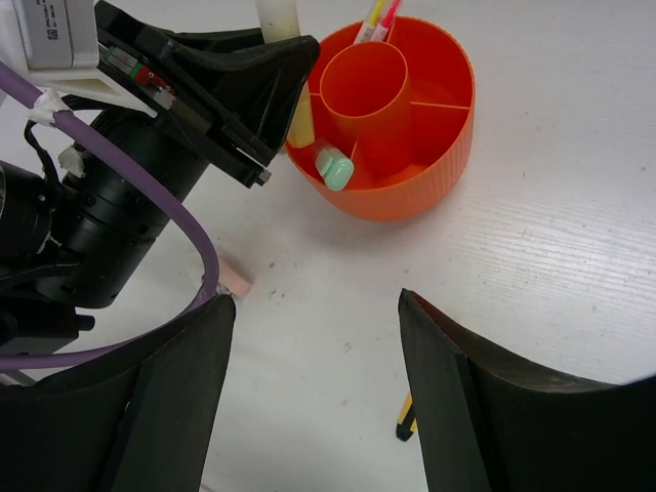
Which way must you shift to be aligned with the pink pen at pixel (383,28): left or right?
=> Right, judging by the image.
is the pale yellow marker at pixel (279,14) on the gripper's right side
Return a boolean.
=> False
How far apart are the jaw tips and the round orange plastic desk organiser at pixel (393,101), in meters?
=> Looks like 0.171 meters.
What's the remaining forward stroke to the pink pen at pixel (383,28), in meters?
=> Around 0.233 meters forward.
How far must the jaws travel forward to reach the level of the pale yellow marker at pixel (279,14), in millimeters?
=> Something like 172 millimeters.
